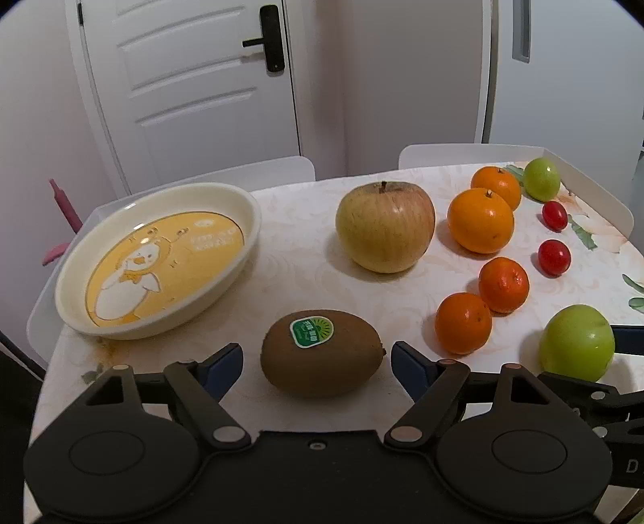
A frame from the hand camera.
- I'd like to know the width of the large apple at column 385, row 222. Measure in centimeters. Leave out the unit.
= 6.8
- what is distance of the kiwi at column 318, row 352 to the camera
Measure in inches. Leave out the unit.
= 5.5
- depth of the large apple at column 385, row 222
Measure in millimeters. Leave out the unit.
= 183
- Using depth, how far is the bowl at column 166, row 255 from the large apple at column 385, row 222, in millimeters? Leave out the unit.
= 195
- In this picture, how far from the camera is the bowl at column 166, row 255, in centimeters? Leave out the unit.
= 25.1
